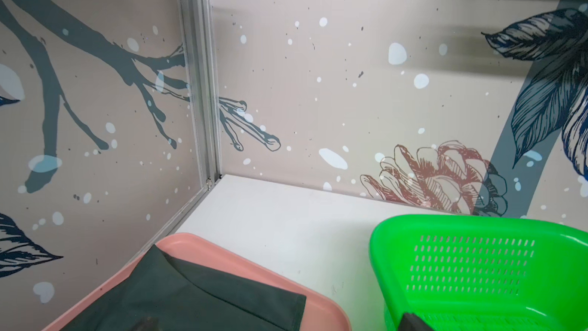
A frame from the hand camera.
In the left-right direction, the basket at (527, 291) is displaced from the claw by 0.286 m to the right.
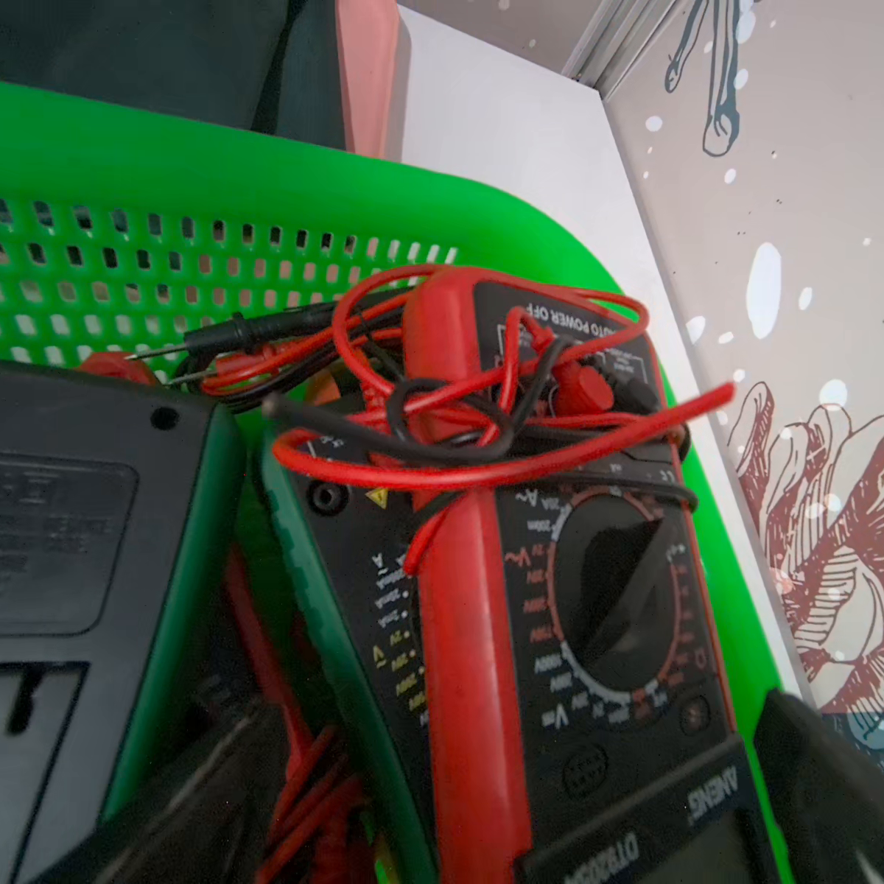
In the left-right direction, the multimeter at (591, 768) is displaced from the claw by 0.015 m to the right.
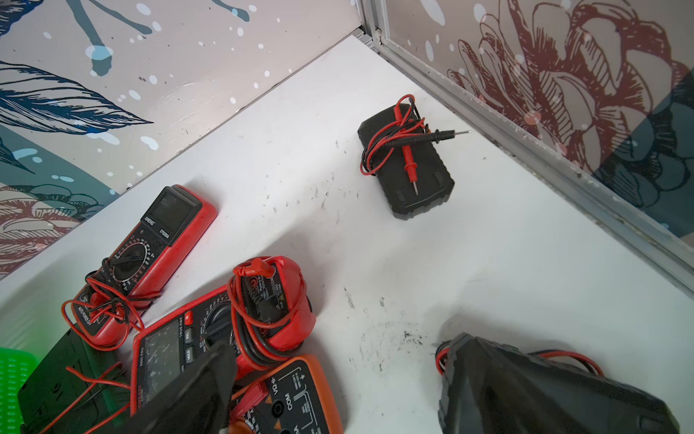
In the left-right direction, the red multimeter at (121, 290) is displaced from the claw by 0.267 m to the left.
